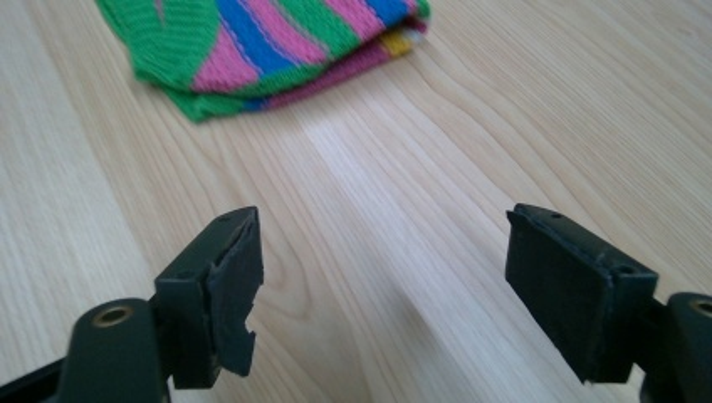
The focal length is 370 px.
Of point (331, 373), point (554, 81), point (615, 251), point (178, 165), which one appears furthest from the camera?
point (554, 81)

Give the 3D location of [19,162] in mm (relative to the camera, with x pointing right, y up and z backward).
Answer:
(-126, 15, -136)

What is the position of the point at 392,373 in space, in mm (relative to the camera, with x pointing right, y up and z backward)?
(12, -58, -123)

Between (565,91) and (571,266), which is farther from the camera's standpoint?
(565,91)

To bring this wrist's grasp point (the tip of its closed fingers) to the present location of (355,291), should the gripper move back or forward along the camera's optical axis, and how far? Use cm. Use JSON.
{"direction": "forward", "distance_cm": 2.0}

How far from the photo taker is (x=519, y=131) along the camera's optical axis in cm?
17.8

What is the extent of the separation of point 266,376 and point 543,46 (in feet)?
0.729

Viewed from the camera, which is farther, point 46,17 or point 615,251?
point 46,17

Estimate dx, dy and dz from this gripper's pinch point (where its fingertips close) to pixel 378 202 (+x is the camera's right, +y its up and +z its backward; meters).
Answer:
(0.001, 0.006, -0.037)

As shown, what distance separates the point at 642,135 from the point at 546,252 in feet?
0.526

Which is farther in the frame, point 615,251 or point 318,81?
point 318,81

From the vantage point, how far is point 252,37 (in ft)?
0.552

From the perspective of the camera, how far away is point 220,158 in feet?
0.488

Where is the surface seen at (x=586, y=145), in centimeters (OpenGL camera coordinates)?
(11.6, 2.8, -18.1)

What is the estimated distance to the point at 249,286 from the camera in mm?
84

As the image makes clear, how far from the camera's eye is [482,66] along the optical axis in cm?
19.5

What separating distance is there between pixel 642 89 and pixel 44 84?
298mm

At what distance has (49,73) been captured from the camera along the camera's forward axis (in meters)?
0.154

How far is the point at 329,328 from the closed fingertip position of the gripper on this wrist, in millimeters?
44

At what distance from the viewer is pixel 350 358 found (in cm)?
12.3

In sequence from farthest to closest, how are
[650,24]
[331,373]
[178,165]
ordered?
1. [650,24]
2. [178,165]
3. [331,373]

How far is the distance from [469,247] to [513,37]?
0.138 metres

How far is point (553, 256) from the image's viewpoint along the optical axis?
79 mm

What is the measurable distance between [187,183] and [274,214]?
36 millimetres

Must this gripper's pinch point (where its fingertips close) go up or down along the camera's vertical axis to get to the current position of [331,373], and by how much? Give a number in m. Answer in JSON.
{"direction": "down", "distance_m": 0.050}

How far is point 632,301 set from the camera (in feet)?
0.210

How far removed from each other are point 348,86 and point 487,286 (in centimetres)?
10.9
